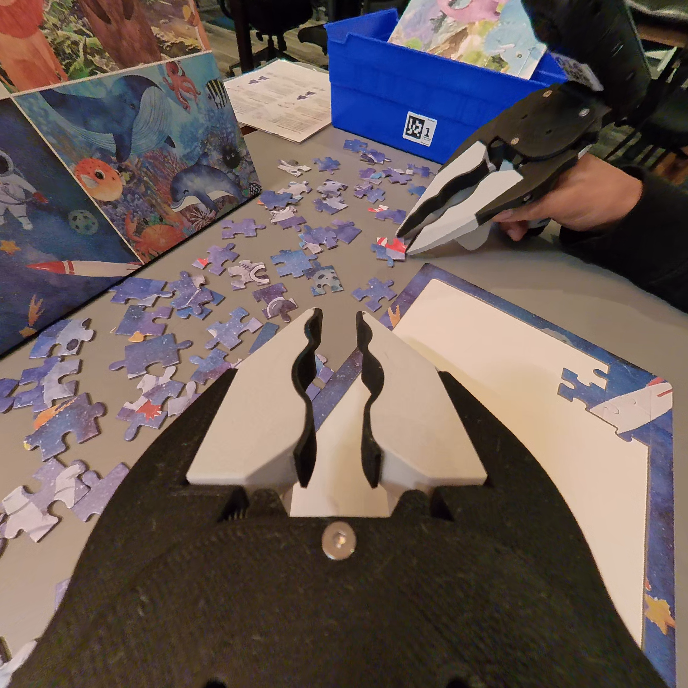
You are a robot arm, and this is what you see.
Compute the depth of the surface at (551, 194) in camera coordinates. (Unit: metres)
0.242 metres
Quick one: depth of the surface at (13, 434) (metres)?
0.164 metres
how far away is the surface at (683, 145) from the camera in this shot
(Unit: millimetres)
1343 millimetres
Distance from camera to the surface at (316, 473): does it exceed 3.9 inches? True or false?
true
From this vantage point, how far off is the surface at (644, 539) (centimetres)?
16.4 centimetres
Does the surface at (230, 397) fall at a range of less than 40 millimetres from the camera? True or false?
false
